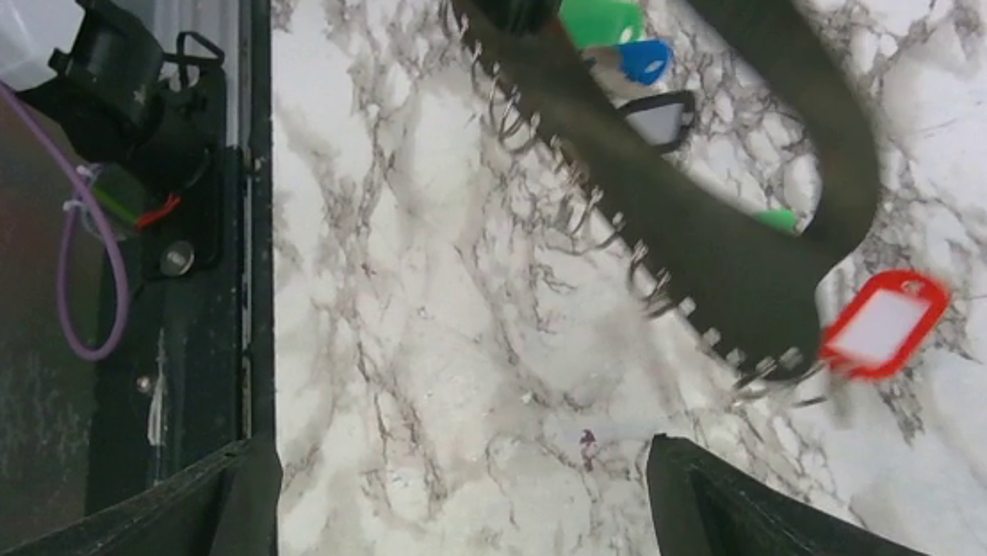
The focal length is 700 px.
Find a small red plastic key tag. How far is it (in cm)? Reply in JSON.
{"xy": [895, 310], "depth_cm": 20.0}
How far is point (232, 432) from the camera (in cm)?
49.0
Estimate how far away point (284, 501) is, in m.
0.46
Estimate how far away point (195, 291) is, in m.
0.54
